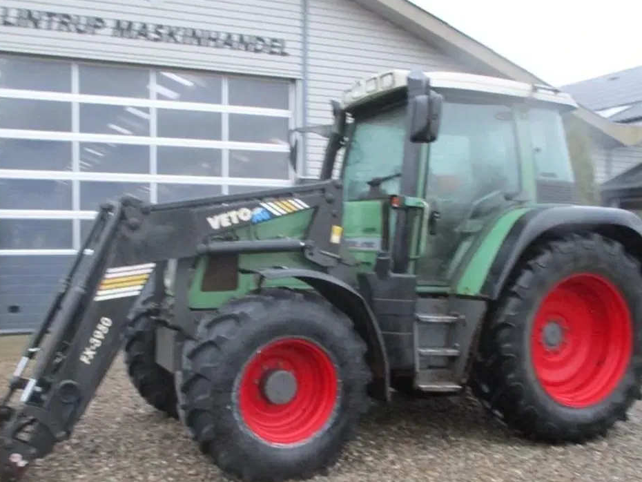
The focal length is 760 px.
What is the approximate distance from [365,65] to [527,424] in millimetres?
7561

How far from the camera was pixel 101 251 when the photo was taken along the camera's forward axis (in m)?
3.96

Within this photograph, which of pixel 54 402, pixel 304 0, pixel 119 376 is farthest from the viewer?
pixel 304 0

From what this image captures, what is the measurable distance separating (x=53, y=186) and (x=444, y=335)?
6660mm

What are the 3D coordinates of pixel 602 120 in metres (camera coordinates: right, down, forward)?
(4.50, -1.92, 12.50)

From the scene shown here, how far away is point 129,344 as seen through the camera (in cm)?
493

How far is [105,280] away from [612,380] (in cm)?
346

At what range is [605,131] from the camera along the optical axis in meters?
12.5

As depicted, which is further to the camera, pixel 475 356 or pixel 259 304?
pixel 475 356

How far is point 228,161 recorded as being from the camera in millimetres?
10692

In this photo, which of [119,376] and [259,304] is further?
[119,376]

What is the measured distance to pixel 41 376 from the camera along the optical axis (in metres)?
3.78

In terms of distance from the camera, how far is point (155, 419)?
17.2 ft

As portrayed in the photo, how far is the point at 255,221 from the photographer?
14.5ft

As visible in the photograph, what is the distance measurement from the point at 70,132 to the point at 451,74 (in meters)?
6.33

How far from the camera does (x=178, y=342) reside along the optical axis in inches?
172

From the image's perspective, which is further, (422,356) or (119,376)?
(119,376)

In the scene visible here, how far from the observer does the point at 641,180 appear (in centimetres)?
1343

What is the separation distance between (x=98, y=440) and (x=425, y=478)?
2050 mm

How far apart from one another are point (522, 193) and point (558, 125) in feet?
2.26

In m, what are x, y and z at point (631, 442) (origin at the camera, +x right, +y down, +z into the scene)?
(2.05, 1.34, 5.07)

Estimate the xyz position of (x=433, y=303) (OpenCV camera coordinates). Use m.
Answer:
(0.72, 0.41, 4.94)

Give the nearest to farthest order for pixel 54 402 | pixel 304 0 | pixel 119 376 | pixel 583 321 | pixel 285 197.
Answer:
pixel 54 402 < pixel 285 197 < pixel 583 321 < pixel 119 376 < pixel 304 0
